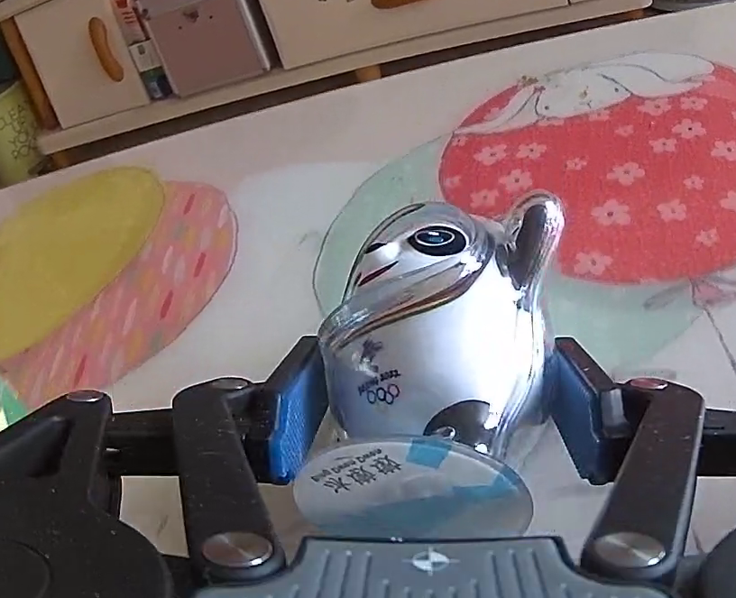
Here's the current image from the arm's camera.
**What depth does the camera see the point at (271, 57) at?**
45.3 in

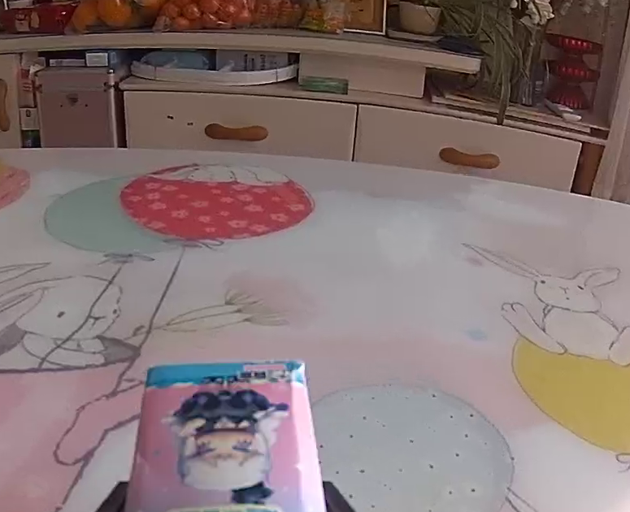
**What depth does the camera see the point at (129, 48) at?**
52.6 in

